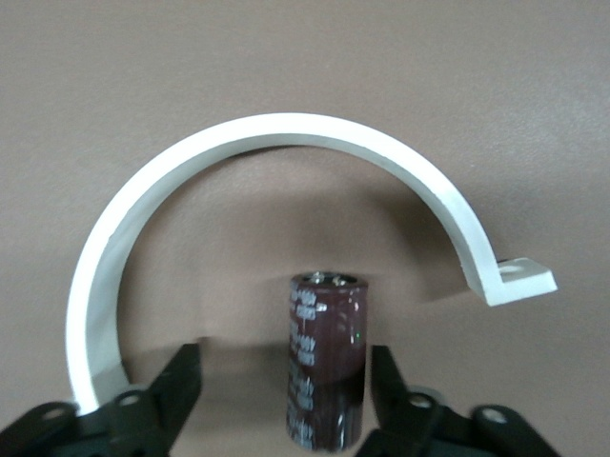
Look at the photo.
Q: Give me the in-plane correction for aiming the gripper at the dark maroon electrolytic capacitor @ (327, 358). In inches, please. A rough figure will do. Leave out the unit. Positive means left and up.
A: [-1, 1]
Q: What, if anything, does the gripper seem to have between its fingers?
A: A dark maroon cylinder
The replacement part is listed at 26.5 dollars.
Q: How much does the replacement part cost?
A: The replacement part costs 26.5 dollars.
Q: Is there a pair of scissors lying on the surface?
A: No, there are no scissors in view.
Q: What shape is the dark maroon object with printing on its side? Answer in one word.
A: Cylindrical
